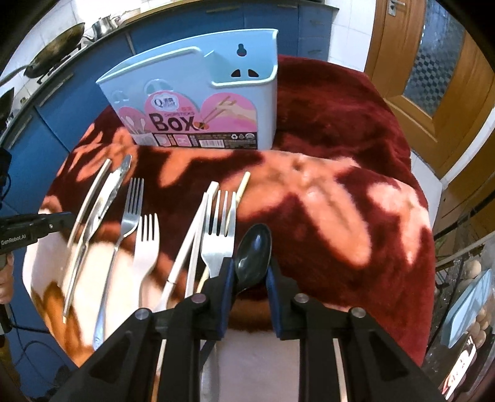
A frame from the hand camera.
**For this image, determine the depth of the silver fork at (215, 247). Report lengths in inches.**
5.2

